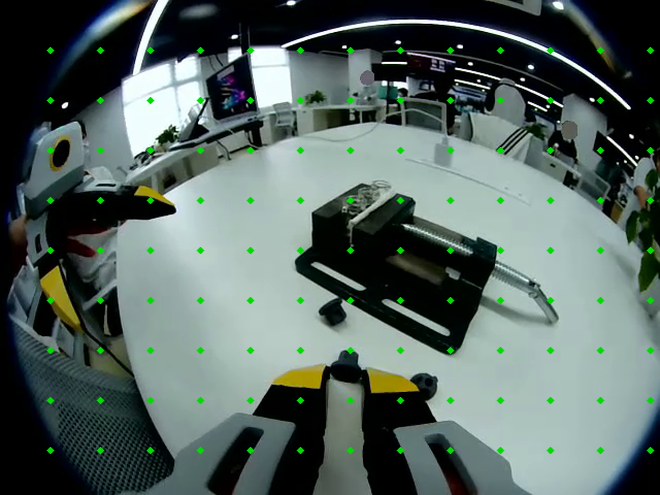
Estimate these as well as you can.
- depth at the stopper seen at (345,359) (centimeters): 11.8
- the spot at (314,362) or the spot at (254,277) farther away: spot at (254,277)
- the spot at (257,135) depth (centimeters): 74.8
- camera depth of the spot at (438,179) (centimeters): 35.1
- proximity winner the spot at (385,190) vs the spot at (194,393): spot at (194,393)
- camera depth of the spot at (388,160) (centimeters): 43.0
